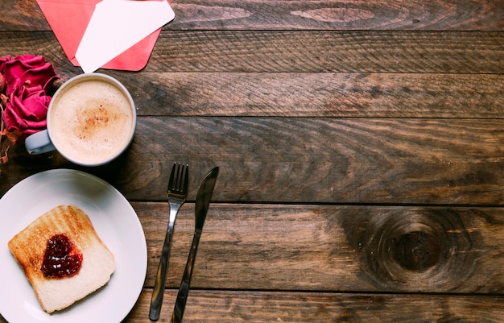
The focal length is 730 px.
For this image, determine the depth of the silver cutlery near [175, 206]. roughly 87.0 cm
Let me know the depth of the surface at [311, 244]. roughly 88.0 cm
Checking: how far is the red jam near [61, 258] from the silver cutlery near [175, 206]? roughly 14.4 cm
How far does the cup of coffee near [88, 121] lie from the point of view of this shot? roughly 83.6 cm
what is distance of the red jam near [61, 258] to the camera roughly 84.9 cm
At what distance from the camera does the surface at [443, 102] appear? roughly 89.7 cm
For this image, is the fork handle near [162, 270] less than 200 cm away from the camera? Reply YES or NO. YES
